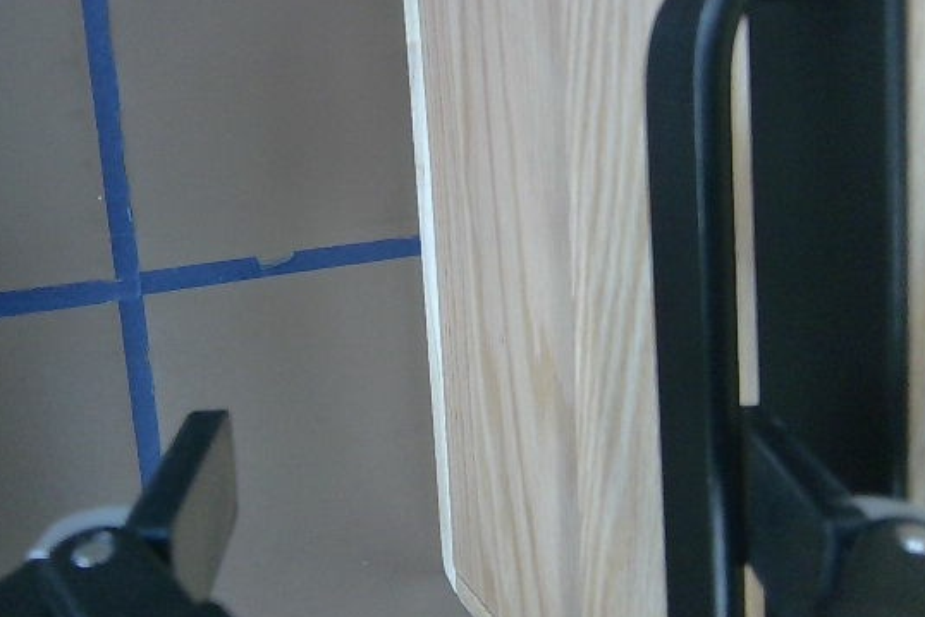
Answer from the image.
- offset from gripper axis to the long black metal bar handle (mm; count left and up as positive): (-32, 69)
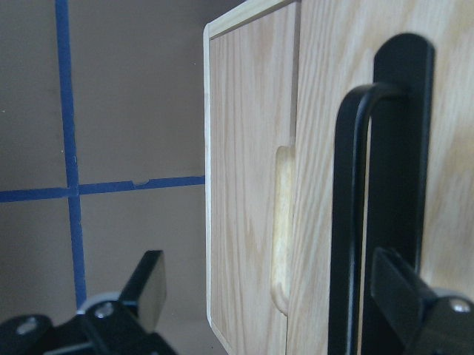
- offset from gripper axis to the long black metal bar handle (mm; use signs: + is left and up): (-33, 70)
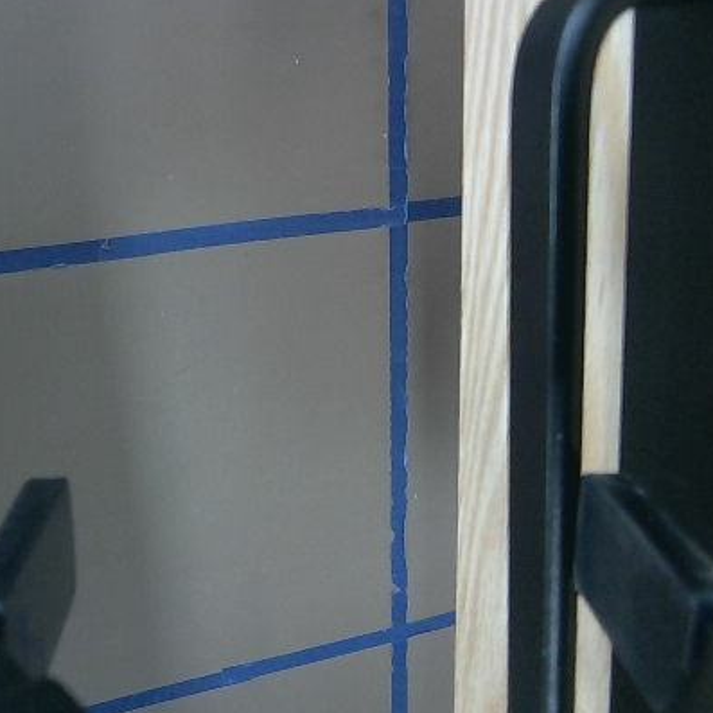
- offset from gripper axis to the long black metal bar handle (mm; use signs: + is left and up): (-34, 84)
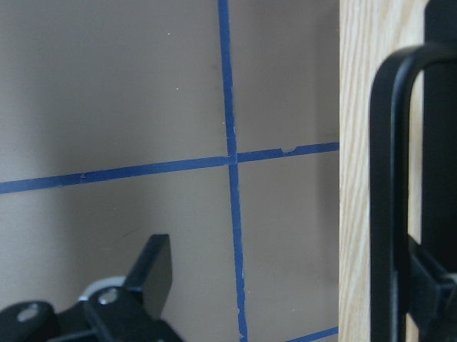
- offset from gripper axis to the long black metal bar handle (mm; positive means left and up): (-36, 74)
